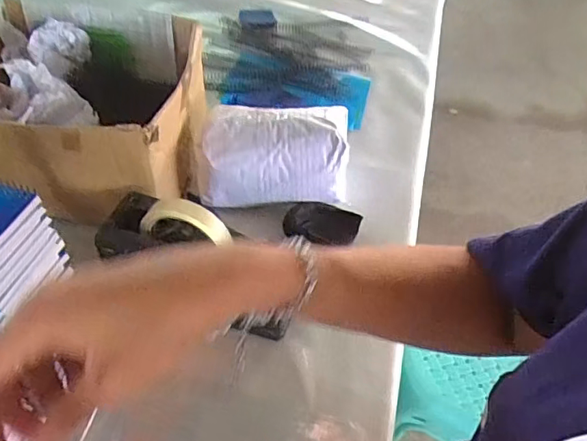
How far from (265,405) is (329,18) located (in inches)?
29.21

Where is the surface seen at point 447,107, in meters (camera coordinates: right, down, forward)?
(0.580, -0.425, 1.995)

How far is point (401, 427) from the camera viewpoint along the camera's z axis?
2.668ft

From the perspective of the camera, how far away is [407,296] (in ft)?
1.028

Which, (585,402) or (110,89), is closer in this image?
(585,402)

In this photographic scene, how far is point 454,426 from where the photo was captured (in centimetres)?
76.1

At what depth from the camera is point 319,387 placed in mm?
505

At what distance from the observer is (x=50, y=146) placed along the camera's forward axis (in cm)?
52.6

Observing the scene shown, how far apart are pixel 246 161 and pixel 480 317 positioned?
348 millimetres

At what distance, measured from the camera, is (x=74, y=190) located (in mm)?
575

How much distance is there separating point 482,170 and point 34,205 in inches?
65.89

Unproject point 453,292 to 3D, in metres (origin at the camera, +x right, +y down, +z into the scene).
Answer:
(0.098, 0.043, 0.321)

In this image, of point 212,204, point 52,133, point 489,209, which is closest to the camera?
point 52,133

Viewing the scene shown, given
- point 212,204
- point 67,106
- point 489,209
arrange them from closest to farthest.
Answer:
point 67,106
point 212,204
point 489,209

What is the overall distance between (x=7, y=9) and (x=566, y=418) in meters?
0.747

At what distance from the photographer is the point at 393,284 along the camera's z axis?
306 mm

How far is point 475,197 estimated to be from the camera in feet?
5.926

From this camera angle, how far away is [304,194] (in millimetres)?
639

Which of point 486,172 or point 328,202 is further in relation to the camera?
point 486,172

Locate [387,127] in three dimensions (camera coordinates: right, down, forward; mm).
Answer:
(142, -141, 795)

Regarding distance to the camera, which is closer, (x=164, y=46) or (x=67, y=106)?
(x=67, y=106)

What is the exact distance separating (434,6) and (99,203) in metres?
0.774
